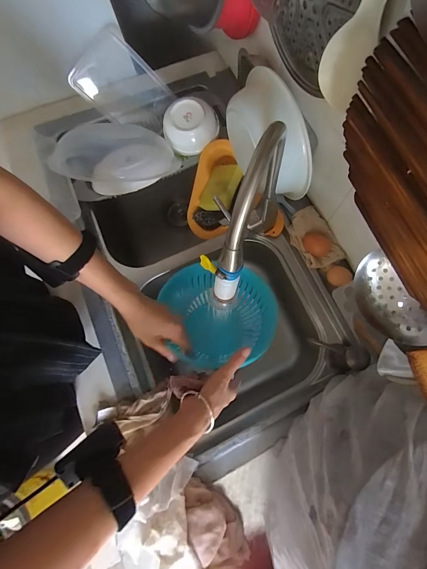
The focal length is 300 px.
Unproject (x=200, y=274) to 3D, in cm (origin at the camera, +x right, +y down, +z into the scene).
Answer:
(-2.2, -2.7, 64.1)

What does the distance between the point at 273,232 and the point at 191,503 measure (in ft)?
1.66

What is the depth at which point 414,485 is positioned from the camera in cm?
29.7

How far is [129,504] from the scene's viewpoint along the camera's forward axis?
0.37 m

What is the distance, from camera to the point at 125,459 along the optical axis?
0.40 m

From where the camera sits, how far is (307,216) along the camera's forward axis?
618 mm

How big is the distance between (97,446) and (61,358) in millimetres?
156

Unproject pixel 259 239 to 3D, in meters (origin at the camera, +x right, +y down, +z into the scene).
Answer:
(0.108, -0.107, 0.665)

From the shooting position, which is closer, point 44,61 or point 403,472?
point 403,472

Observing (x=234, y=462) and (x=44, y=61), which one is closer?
(x=234, y=462)

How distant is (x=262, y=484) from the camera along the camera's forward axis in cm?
58.6

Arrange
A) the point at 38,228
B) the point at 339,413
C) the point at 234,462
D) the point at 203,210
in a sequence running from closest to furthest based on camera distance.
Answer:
1. the point at 38,228
2. the point at 339,413
3. the point at 234,462
4. the point at 203,210

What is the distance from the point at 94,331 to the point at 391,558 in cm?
56.4

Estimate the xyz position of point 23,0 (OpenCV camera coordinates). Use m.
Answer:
(-0.430, -0.654, 0.655)

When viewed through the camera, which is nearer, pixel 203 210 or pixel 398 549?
pixel 398 549

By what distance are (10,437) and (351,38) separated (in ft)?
1.92

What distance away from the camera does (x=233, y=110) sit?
20.06 inches

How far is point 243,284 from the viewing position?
65.5cm

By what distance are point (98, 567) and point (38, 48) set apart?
5.923 feet

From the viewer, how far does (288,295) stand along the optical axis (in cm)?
80.8

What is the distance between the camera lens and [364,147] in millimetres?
246

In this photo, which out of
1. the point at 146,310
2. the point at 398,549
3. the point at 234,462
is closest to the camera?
the point at 398,549

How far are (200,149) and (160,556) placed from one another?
0.77 metres
